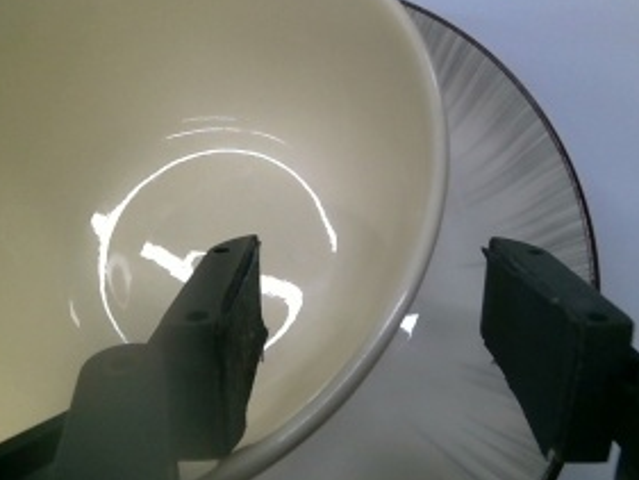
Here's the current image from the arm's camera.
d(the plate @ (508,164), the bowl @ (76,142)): 121 millimetres
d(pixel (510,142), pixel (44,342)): 129 millimetres
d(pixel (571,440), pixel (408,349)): 67 millimetres
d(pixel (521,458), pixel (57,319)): 115 millimetres
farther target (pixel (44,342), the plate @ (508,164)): the plate @ (508,164)
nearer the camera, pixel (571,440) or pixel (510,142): pixel (571,440)
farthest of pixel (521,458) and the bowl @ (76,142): the bowl @ (76,142)
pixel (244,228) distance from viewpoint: 149 millimetres
